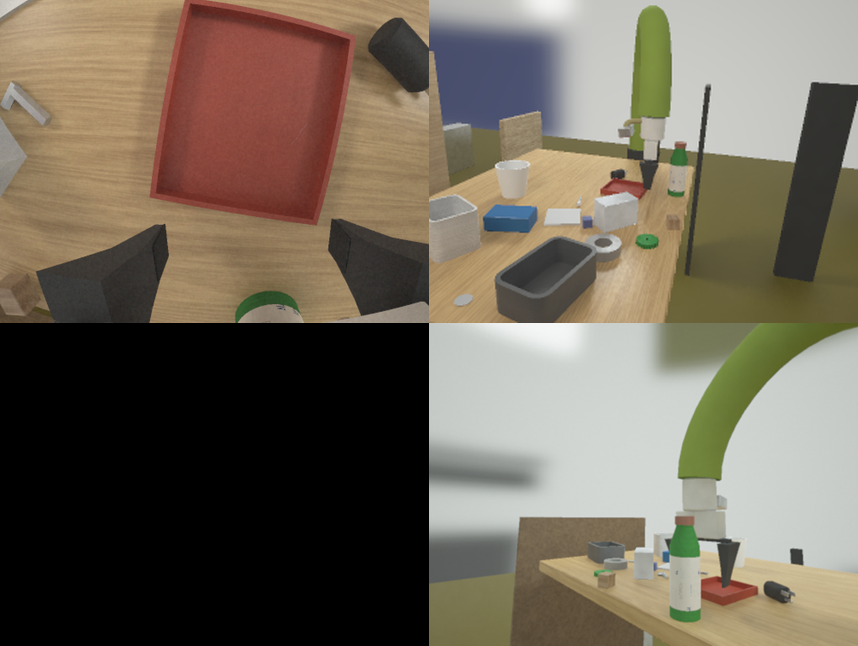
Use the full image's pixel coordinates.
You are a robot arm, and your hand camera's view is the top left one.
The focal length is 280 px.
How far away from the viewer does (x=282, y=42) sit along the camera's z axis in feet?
0.466

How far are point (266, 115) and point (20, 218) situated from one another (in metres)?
0.183

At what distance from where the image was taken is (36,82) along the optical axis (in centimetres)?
15.3

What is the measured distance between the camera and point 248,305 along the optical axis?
6.46 inches

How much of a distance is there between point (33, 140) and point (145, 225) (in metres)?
0.092

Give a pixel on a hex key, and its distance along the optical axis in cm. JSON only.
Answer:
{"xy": [25, 102], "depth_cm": 14.8}

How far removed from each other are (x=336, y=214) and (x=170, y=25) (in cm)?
14.8

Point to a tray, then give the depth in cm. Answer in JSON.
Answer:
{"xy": [251, 112], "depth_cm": 14.9}

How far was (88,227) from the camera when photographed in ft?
0.551

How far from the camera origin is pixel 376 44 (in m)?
0.126

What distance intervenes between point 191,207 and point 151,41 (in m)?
0.098

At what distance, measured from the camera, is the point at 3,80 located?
6.04 inches

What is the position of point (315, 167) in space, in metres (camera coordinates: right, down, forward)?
(0.057, 0.004, 0.153)

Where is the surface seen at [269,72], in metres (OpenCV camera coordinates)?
(0.029, -0.048, 0.145)

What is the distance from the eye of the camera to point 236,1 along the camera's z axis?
142 mm

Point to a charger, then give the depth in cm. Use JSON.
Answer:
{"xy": [408, 58], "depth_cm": 11.8}

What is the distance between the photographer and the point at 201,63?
0.146m

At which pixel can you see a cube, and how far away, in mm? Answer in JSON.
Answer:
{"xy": [16, 294], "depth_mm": 158}
